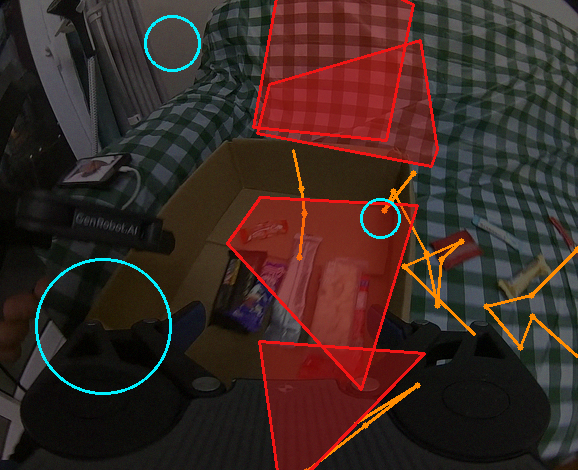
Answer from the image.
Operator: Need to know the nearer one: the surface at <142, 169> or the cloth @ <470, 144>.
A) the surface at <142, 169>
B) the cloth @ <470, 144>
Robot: A
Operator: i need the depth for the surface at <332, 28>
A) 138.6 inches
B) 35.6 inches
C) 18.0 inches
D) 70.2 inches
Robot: C
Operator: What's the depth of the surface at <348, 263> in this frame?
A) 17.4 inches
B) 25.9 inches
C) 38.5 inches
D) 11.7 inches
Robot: D
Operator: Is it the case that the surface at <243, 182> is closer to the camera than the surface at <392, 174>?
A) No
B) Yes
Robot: A
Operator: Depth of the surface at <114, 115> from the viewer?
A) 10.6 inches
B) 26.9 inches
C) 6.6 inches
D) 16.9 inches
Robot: B
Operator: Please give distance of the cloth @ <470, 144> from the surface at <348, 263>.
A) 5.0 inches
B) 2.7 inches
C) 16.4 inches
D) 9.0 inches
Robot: C
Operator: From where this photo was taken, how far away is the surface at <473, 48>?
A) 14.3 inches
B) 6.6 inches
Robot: A
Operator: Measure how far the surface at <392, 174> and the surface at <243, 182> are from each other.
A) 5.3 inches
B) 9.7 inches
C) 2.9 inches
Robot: B
